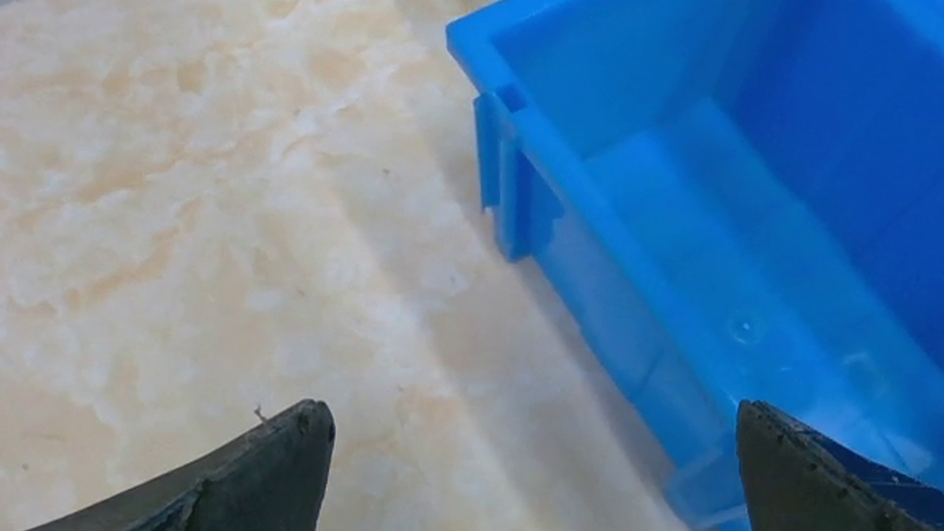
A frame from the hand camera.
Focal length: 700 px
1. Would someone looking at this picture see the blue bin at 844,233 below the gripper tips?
no
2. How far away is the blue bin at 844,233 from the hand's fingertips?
23.5 centimetres
